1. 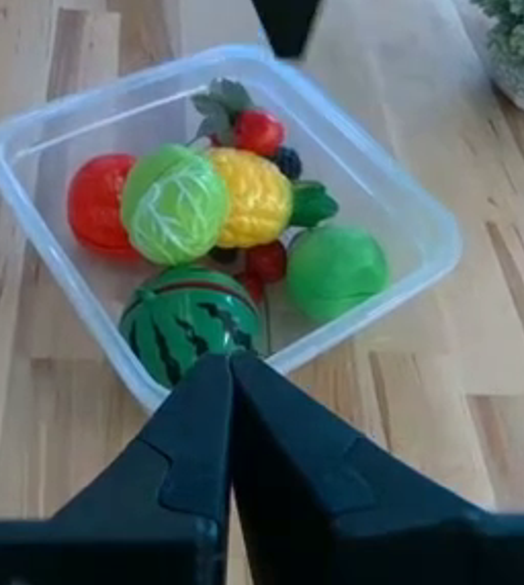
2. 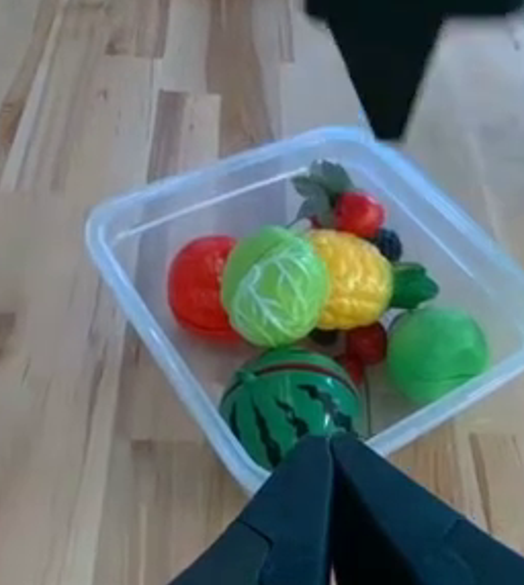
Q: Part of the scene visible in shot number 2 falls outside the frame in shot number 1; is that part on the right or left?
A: Left.
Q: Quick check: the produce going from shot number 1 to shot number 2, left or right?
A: Right.
